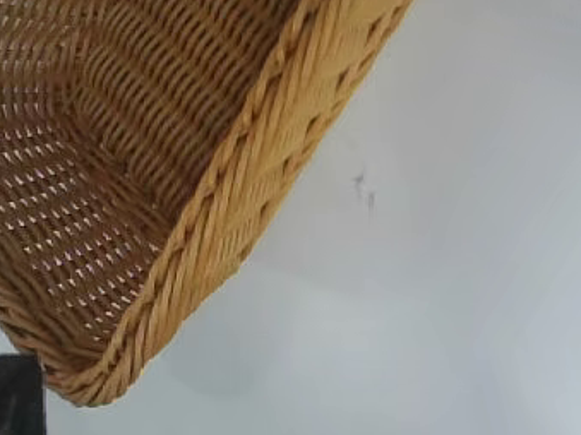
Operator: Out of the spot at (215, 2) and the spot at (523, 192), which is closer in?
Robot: the spot at (523, 192)
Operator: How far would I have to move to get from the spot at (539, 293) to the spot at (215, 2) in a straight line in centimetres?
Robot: 17.4 cm
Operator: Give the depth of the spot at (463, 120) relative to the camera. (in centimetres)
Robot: 30.9 cm
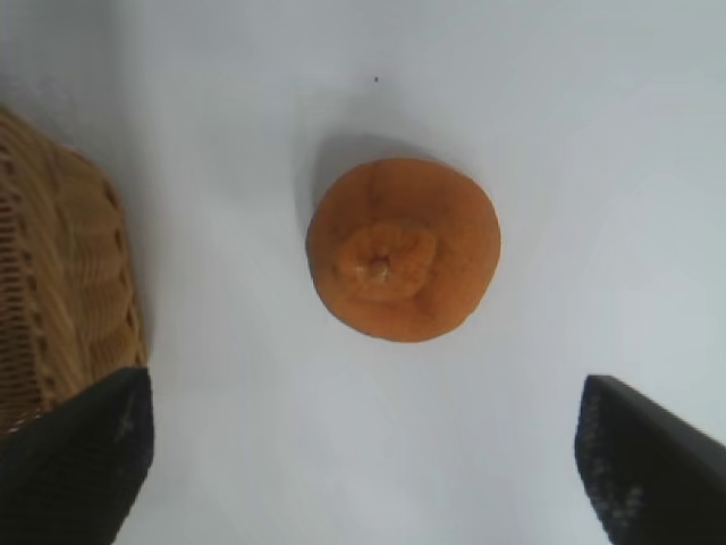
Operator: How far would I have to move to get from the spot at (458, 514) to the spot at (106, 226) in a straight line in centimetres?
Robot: 22.2 cm
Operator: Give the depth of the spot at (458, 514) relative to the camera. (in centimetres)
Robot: 29.7 cm
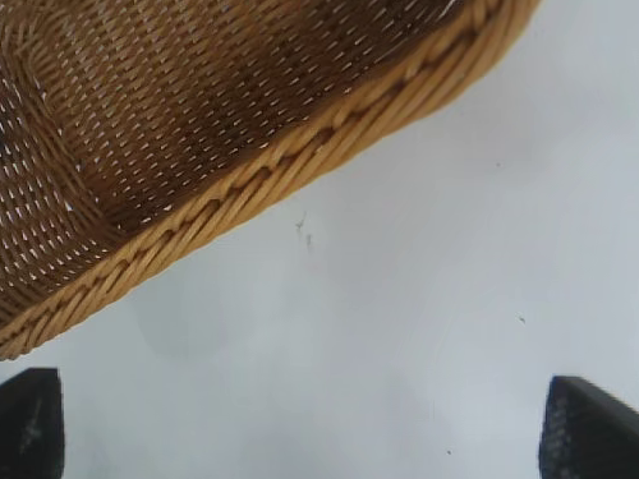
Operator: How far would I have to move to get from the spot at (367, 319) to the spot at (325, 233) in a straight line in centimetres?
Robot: 4.8 cm
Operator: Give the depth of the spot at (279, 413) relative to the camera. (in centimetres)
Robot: 35.6 cm
